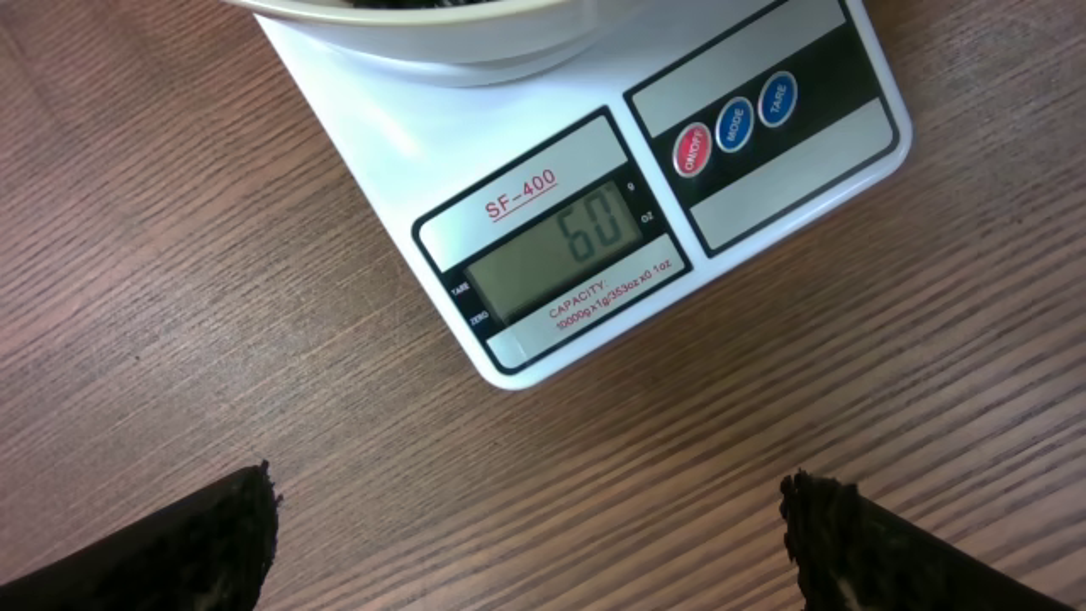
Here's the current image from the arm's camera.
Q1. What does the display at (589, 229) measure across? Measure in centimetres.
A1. ~1.9 cm

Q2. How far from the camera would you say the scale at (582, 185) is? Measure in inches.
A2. ~6.4 in

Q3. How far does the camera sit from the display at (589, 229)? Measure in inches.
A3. ~6.4 in

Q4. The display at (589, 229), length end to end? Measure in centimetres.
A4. ~5.0 cm

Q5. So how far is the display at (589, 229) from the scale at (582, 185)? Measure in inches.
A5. ~0.5 in

